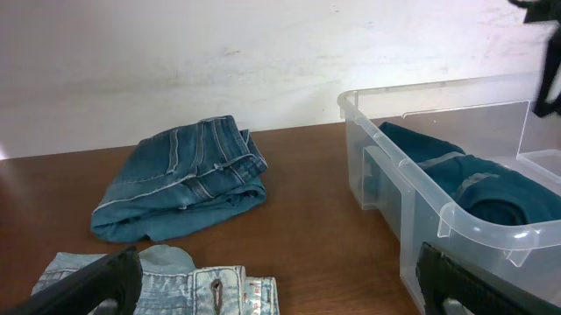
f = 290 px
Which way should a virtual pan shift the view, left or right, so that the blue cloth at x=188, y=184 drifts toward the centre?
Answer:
Left
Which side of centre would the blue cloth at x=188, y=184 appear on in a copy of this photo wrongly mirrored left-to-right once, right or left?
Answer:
Right
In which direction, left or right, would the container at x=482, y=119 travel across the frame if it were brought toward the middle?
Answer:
Left
